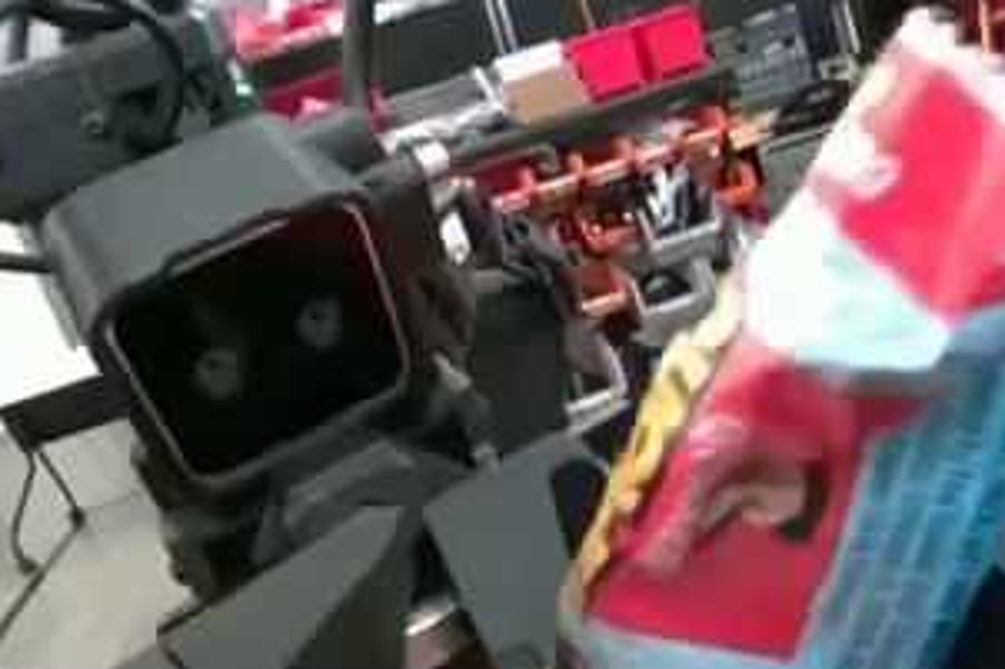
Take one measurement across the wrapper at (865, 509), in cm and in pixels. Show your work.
Real size ≈ 3.1 cm
Opposite edges: (639, 407), (991, 566)
Apparent size = √((991 - 639)² + (566 - 407)²) = 386 px
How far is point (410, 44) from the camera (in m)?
4.070
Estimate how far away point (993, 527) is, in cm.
8.3
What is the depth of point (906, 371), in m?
0.075
